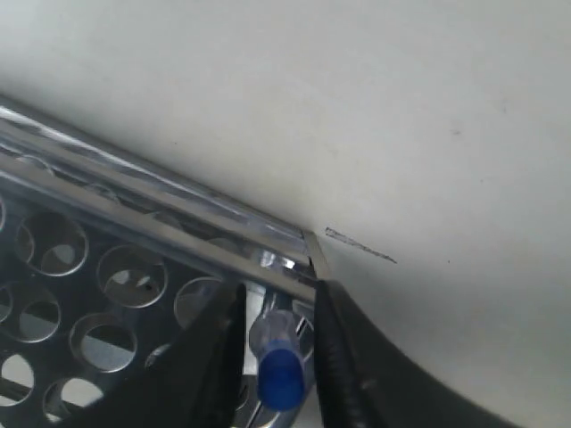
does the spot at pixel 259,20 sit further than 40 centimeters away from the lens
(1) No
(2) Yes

1

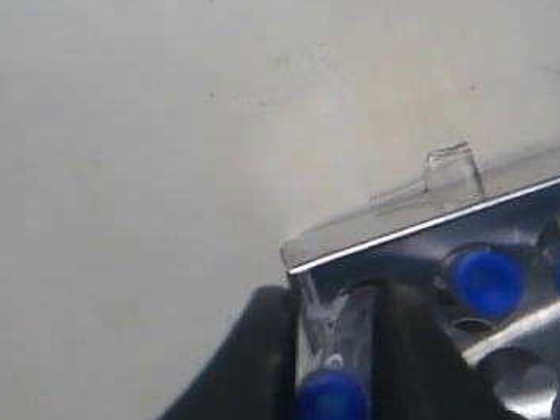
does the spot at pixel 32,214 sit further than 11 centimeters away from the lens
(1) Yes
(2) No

1

